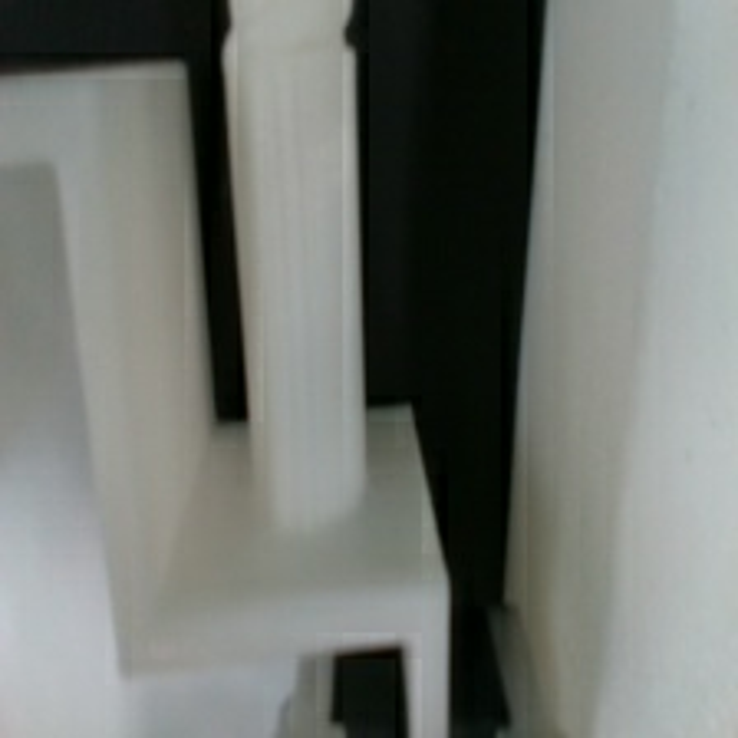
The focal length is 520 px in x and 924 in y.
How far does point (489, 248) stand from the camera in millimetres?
82

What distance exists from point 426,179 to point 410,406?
20 millimetres

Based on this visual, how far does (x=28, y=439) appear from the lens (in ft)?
0.249

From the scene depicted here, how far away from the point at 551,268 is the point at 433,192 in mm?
19

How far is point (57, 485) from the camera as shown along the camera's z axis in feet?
0.254

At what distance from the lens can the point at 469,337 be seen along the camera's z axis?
0.272ft

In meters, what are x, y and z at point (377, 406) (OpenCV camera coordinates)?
(0.000, 0.004, 0.081)

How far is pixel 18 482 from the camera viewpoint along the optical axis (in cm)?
7.7

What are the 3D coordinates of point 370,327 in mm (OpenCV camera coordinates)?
(-1, -3, 80)

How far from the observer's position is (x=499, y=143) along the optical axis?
0.079 metres

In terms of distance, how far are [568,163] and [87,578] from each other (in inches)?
3.18

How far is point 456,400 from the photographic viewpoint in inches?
3.25

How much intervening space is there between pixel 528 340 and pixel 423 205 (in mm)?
21

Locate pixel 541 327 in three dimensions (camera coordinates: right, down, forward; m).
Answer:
(0.026, -0.003, 0.081)

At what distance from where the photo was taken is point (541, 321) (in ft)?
0.266

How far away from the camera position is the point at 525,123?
7.9 centimetres

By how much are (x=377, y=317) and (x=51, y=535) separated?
0.173 feet

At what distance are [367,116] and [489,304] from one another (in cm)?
2.5
